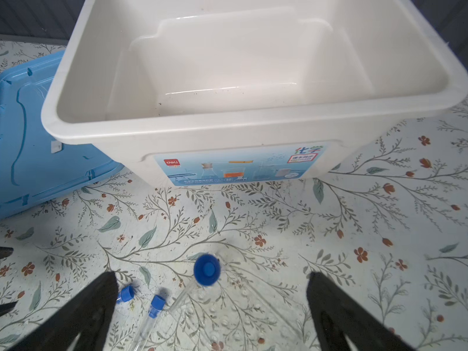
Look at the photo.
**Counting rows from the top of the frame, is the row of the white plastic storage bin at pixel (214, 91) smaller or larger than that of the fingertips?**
smaller

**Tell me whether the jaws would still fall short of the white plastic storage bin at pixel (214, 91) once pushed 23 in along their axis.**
no

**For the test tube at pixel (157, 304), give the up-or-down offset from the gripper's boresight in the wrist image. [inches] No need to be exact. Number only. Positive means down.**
6

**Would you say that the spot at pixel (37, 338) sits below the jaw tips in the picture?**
yes

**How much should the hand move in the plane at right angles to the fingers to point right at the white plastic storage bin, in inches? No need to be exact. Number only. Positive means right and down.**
0, -2

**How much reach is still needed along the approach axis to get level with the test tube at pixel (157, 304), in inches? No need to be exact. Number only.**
3

